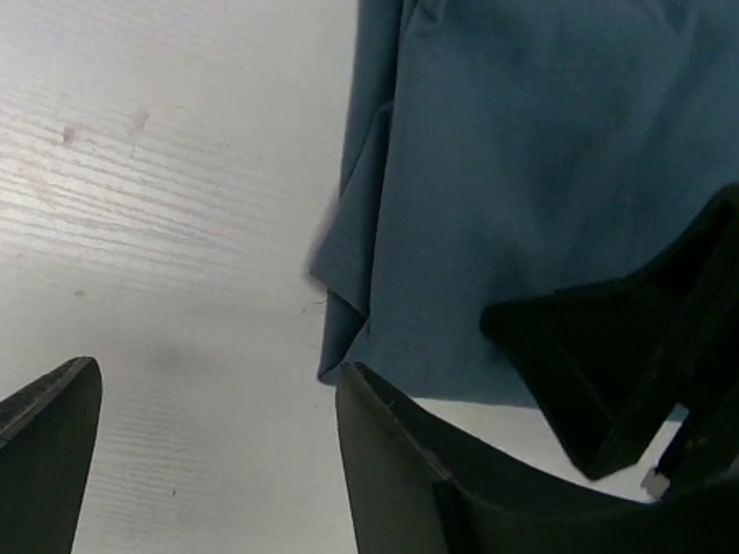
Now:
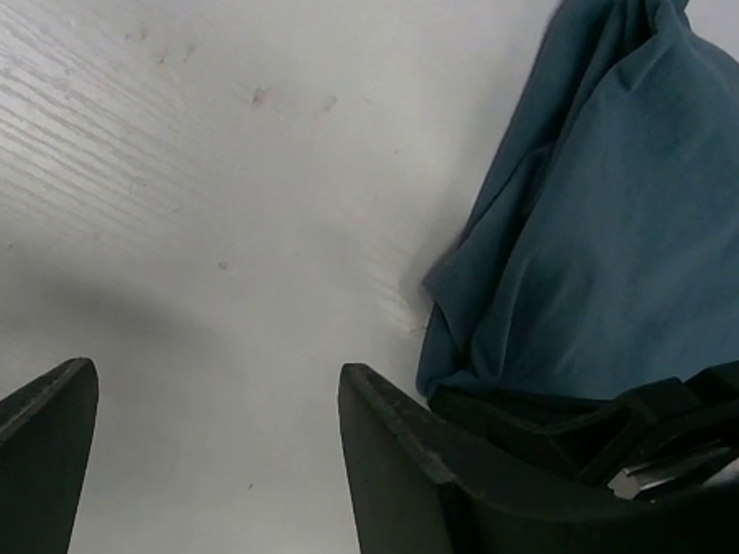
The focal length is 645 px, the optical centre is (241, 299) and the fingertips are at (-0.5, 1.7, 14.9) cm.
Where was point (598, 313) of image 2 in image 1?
[508, 246]
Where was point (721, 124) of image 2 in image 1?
[559, 16]
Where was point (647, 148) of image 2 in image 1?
[494, 66]
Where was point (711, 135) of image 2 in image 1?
[555, 31]
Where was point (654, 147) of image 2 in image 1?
[500, 63]
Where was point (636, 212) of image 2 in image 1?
[512, 133]
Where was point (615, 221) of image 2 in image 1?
[487, 149]
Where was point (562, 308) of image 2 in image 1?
[454, 252]
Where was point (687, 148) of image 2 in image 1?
[537, 53]
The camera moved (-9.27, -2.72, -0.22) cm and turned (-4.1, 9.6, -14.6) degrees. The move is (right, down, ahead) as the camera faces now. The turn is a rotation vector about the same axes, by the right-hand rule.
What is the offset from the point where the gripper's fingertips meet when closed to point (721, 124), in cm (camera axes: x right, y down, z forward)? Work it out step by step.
Match in image 1: (559, 16)
Lens distortion: small
Without the rotation = (559, 16) rotated by (4.1, -9.6, 14.6) degrees = (504, 56)
Shift in x = 504 - 721 = -217 px
Pixels from centre = 504 - 241 = 263 px
Depth = (focal length * move right - pixels from centre * move ahead) / shift = (645 * (-9.27) - 263 * (-0.22)) / (-217) = (-5979.15 - (-57.86)) / (-217) = -5921.29 / (-217) = 27.3 cm
Right of the camera: about 20.7 cm
Down from the camera: about -7.5 cm
Offset = (right, down, depth) - fingertips = (20.7, -7.5, 27.3) - (-0.5, 1.7, 14.9) = (21.2, -9.2, 12.4) cm
Between the fingers? no
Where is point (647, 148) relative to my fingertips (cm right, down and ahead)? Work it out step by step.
Match in image 1: (494, 66)
Lens distortion: small
Without the rotation = (494, 66) rotated by (4.1, -9.6, 14.6) degrees = (435, 84)
Shift in x = 435 - 647 = -212 px
Pixels from centre = 435 - 241 = 194 px
Depth = (focal length * move right - pixels from centre * move ahead) / shift = (645 * (-9.27) - 194 * (-0.22)) / (-212) = (-5979.15 - (-42.68)) / (-212) = -5936.47 / (-212) = 28.0 cm
Right of the camera: about 17.9 cm
Down from the camera: about -6.6 cm
Offset = (right, down, depth) - fingertips = (17.9, -6.6, 28.0) - (-0.5, 1.7, 14.9) = (18.4, -8.3, 13.1) cm
Between the fingers? no
